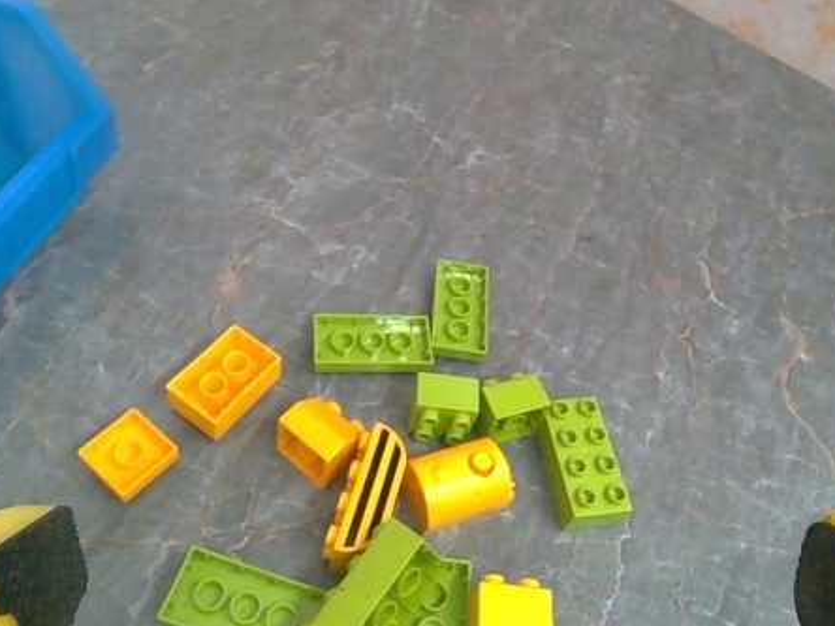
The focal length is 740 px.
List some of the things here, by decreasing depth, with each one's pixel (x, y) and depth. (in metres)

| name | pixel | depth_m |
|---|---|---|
| green toy brick | [461, 311] | 0.437 |
| green toy brick | [343, 343] | 0.407 |
| yellow toy brick | [236, 371] | 0.377 |
| green toy brick | [512, 408] | 0.370 |
| green toy brick | [446, 405] | 0.365 |
| green toy brick | [589, 487] | 0.364 |
| yellow toy brick | [130, 452] | 0.344 |
| yellow toy brick | [471, 480] | 0.344 |
| yellow toy brick | [316, 437] | 0.342 |
| yellow toy brick | [369, 497] | 0.330 |

